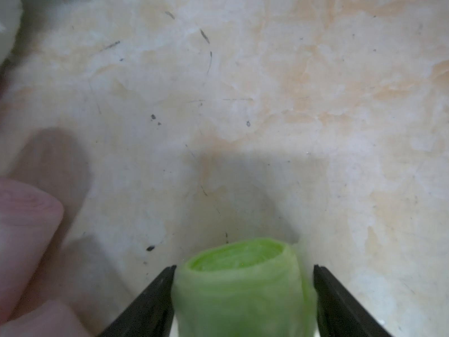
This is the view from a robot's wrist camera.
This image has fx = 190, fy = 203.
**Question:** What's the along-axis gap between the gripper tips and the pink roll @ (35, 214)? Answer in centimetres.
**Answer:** ~1.5 cm.

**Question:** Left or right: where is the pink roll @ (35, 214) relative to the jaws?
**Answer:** Left.

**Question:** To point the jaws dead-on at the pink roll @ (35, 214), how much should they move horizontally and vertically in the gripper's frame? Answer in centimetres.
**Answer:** 11.1 cm to the left and 2.4 cm up.

